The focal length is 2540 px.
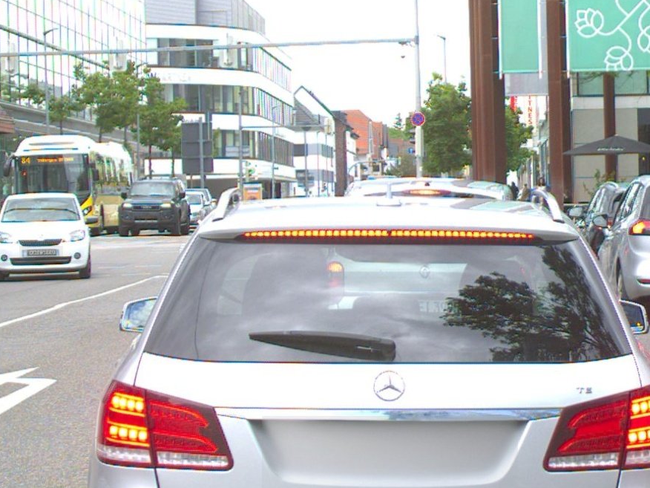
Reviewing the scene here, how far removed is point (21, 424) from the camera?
52.7 feet

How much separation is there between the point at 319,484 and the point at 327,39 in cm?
6972

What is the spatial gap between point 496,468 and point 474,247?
0.75 meters

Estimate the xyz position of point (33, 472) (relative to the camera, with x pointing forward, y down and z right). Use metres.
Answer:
(13.60, 1.21, -1.54)

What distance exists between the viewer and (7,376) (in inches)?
784

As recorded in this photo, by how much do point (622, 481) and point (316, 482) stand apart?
3.04 feet

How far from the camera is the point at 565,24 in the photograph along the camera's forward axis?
7564 centimetres

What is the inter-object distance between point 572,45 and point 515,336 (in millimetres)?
68857

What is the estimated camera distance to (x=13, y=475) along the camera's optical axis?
13395 millimetres

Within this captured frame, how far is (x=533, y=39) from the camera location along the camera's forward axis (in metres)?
75.6

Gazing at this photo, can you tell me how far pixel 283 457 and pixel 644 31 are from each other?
228 feet

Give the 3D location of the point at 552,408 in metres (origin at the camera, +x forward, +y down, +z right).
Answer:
(7.05, 0.45, 0.63)

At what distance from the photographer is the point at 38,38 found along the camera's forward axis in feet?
253

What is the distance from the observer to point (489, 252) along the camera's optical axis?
24.2 feet

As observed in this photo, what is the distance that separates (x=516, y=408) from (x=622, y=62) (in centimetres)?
6922

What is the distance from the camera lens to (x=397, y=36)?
250 ft

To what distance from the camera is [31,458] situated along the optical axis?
559 inches

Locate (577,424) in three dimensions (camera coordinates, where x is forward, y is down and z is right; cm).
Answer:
(700, 50, 70)
